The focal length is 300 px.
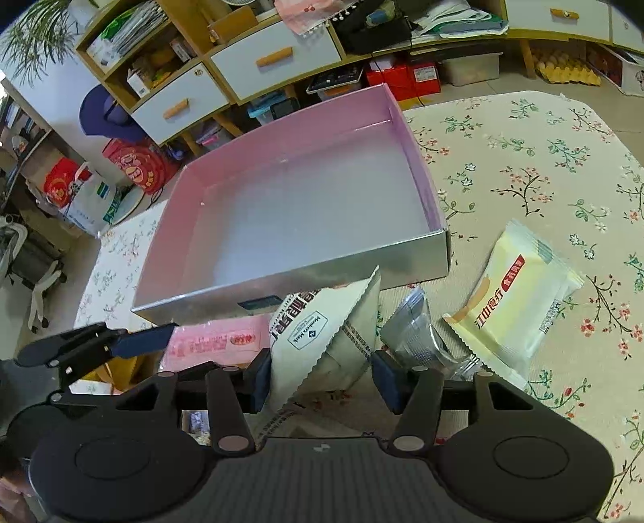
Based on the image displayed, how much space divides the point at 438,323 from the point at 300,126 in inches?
9.29

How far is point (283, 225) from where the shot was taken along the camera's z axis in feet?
0.848

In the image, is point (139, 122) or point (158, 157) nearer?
point (139, 122)

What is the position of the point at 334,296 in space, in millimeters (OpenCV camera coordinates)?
(5, 6, 146)

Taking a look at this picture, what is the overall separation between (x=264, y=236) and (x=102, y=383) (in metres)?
0.271

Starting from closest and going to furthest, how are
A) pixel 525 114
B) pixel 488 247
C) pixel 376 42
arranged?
pixel 488 247
pixel 525 114
pixel 376 42

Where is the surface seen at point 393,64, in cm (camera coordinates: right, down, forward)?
(21.8, -68.6, 73.1)

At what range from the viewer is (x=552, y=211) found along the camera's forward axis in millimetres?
165

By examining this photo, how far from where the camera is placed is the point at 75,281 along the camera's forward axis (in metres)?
1.306

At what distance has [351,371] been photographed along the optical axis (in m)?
0.150

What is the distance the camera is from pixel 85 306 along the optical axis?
1.244 feet

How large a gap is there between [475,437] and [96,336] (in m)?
0.231

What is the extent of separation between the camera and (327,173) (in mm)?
270

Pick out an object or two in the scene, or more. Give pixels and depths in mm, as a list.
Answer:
- crumpled silver packet [415, 337]: 151 mm
- cream packet [510, 305]: 142 mm
- white triangular packet [318, 341]: 135 mm

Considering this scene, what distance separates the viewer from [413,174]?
0.743 ft

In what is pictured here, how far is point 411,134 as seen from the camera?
18.8 centimetres

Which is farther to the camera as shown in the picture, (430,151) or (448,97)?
(448,97)

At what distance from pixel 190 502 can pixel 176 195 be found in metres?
0.324
